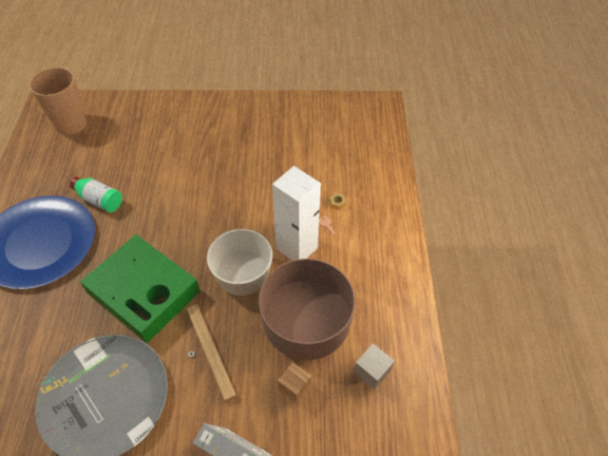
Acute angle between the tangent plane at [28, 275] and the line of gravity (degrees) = 76
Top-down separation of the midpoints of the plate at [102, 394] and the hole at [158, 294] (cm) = 20
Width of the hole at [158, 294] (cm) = 4
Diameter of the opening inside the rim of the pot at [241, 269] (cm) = 12
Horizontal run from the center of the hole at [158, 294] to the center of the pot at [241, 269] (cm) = 17
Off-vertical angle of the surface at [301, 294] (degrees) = 90
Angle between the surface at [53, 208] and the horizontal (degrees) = 13
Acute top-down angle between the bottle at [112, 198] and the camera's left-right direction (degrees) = 28
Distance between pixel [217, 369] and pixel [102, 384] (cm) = 21
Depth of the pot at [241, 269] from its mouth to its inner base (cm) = 6
